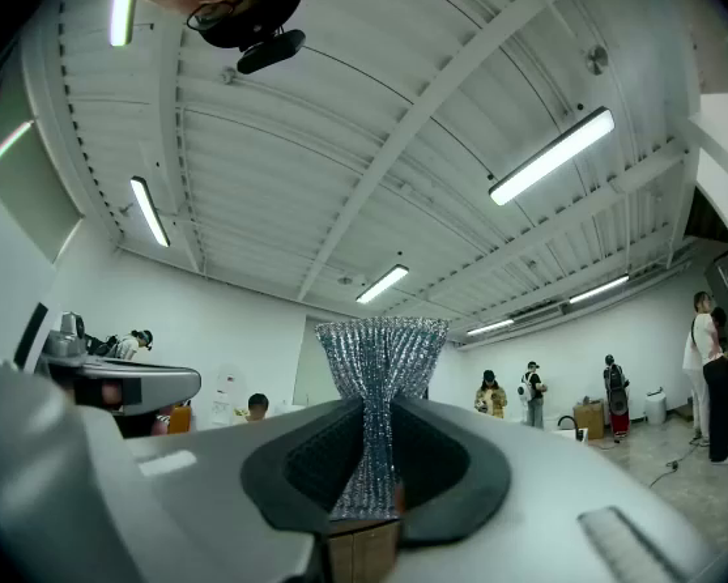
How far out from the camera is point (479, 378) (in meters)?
4.545

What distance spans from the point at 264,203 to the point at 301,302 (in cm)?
205.5

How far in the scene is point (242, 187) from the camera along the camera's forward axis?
1730 mm

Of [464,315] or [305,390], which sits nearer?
[305,390]

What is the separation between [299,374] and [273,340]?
775mm

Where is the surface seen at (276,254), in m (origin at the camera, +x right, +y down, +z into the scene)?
(-1.258, -0.539, 2.721)

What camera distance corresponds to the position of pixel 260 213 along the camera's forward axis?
205.3cm

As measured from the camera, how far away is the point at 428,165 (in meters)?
1.456

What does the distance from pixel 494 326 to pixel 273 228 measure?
14.581 feet

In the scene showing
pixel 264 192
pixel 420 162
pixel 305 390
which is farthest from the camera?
pixel 305 390

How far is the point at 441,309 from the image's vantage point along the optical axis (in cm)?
396.8

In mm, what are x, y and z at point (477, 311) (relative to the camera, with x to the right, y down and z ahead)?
(2512, 435, 3948)

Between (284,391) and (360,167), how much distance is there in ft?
11.182

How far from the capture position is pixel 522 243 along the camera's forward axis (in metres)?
1.910

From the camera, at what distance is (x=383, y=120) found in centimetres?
118.8

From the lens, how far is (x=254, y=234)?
7.750ft

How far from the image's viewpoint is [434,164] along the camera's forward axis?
1.437 metres

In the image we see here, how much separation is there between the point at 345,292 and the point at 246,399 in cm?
247.9

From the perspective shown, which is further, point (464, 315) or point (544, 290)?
point (464, 315)

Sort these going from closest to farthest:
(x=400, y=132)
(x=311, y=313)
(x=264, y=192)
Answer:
(x=400, y=132) → (x=264, y=192) → (x=311, y=313)

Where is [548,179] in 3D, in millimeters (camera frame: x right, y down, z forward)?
(1693, -1082, 1273)

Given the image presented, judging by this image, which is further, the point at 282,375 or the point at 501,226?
the point at 282,375

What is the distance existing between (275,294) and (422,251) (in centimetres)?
263.0
